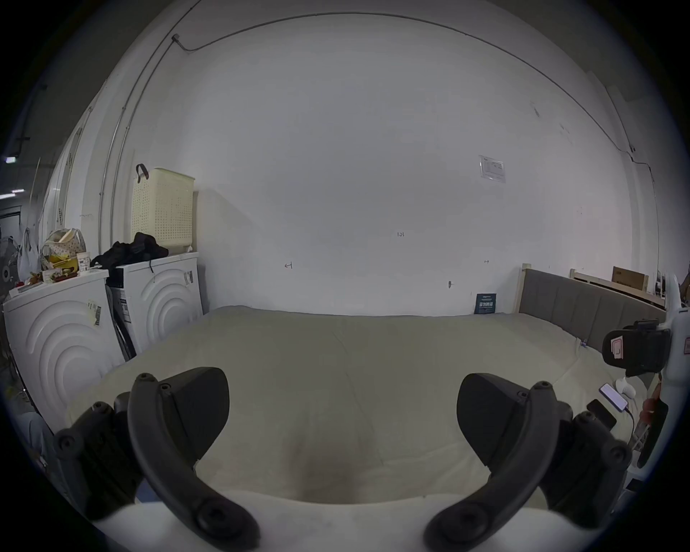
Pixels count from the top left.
The estimated depth of the spot at (250, 406) from the camera is 420mm.
Looking through the camera, the spot at (283, 200) is about 1126mm away.
From where the picture was taken, the spot at (171, 274) is about 833mm away.
Relative to the camera, the spot at (319, 110) sits at a depth of 1013mm.
The spot at (455, 164) sits 1034mm from the camera.
Measured point to point, the spot at (171, 274) and the spot at (455, 164) are 1772mm apart.
